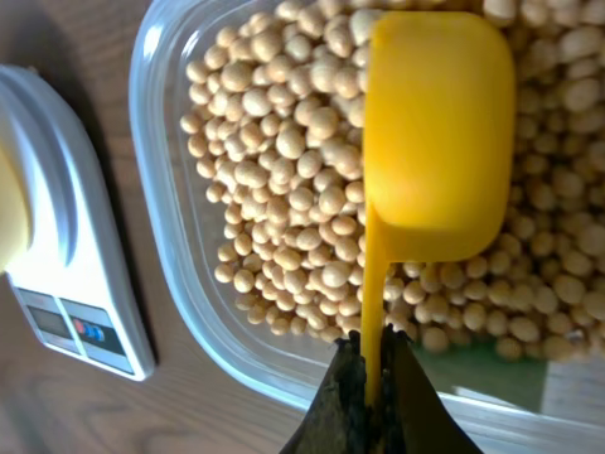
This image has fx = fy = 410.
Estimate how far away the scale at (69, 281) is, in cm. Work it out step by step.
Physical size ≈ 21.7 cm
Opposite edges: (10, 67), (94, 364)
Size in pixels = √((94 - 10)² + (364 - 67)²) = 309 px
Distance = focal length · physical size / size in pixels = 410 · 21.7 / 309 = 28.8 cm
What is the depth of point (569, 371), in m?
0.148
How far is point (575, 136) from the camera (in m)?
0.089
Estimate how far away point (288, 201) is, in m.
0.122
